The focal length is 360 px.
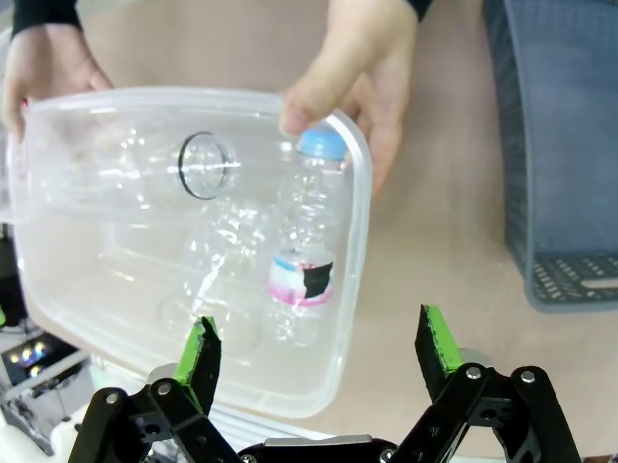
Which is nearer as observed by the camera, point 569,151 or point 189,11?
point 569,151

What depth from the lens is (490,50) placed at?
293mm

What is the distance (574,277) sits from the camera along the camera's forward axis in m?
0.256

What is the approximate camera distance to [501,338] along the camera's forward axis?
0.345 metres

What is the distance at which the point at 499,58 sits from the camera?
0.872 feet

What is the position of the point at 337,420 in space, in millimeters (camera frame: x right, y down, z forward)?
(38, 248, 425)

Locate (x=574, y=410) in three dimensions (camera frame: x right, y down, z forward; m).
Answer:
(0.341, 0.228, 0.326)

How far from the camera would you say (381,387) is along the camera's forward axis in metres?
0.397

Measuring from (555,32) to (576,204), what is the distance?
0.591ft

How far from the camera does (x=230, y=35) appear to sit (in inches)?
14.64

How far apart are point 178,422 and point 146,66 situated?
18.44 inches

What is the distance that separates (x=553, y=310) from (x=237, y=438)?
67.3 centimetres

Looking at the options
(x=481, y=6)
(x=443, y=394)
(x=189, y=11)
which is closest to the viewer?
(x=443, y=394)

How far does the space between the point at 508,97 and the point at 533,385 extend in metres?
0.255

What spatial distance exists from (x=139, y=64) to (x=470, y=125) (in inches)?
16.55

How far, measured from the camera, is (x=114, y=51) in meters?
0.427

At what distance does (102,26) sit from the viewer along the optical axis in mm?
428

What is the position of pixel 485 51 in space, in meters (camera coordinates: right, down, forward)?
(0.175, -0.180, 0.296)

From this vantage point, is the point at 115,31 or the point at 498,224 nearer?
the point at 498,224

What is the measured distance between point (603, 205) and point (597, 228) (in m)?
0.025

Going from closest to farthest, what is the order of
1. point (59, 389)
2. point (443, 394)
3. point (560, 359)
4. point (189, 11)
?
point (443, 394) → point (560, 359) → point (189, 11) → point (59, 389)

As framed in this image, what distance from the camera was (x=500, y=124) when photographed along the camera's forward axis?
0.997 feet

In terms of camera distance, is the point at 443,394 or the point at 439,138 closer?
the point at 443,394
